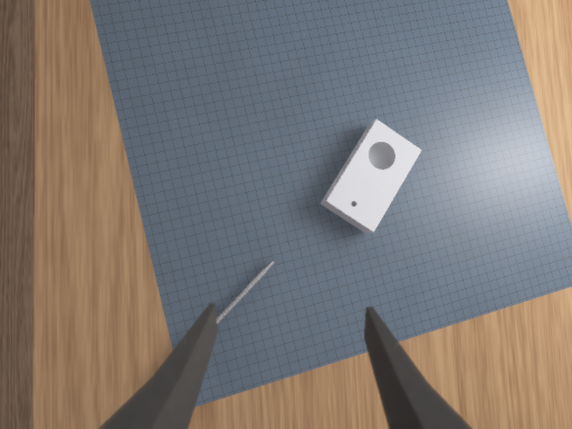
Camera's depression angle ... 80 degrees
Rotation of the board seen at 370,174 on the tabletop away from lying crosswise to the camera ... 58 degrees
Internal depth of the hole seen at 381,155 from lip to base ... 0.014 meters
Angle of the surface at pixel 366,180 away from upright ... 90 degrees
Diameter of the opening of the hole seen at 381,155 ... 0.025 meters
